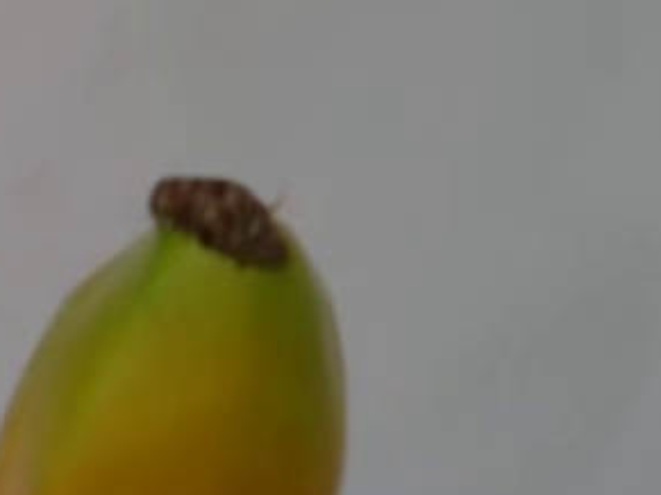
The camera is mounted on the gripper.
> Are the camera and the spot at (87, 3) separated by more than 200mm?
Yes.
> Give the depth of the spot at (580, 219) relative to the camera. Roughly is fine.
The depth is 297mm.
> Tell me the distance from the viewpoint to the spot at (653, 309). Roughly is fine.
Its depth is about 284mm.
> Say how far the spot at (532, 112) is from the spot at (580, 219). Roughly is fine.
The distance is about 31mm.
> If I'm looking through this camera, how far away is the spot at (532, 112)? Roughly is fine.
Approximately 314mm.
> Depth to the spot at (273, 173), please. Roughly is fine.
About 315mm from the camera.
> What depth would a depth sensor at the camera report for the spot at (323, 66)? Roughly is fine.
Somewhere near 329mm.
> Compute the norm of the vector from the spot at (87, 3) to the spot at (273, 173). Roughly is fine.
Roughly 75mm.
